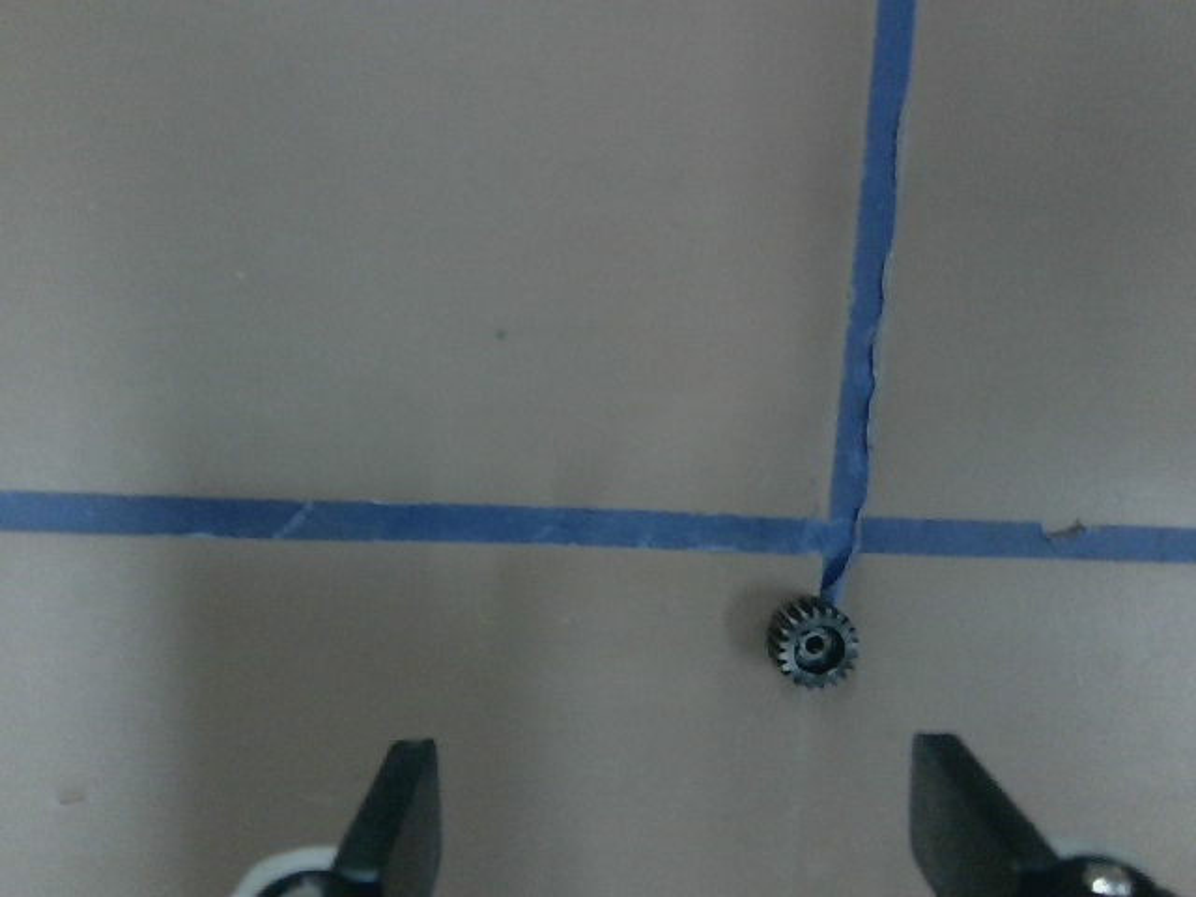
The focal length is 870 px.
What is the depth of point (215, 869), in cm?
22.1
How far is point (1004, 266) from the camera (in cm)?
22.5
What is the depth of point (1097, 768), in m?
0.242
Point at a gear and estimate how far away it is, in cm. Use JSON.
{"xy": [811, 634], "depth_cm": 22.1}
